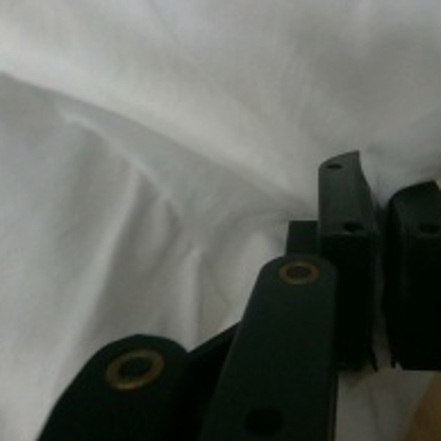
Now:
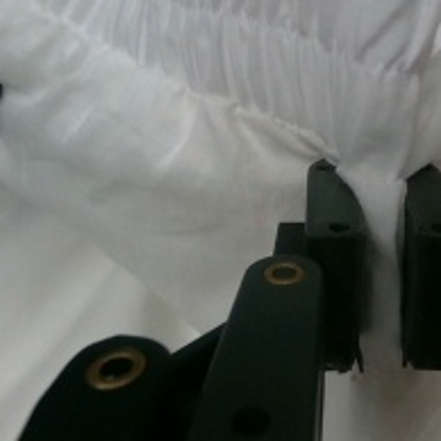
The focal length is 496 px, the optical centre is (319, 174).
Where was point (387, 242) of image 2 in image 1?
moved
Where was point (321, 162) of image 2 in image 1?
moved
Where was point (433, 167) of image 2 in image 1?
moved
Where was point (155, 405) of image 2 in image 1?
on the gripper
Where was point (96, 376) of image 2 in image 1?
on the gripper
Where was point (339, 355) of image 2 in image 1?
on the gripper
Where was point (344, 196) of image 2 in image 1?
on the gripper
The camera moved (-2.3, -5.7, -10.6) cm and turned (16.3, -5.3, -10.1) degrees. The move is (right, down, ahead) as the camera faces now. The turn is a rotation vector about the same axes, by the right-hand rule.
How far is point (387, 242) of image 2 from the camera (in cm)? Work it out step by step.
In image 1: it moved, so can't triangulate
Estimated depth ≈ 9.3 cm
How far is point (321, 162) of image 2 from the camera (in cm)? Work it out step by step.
In image 1: it moved, so can't triangulate
Estimated depth ≈ 12.1 cm
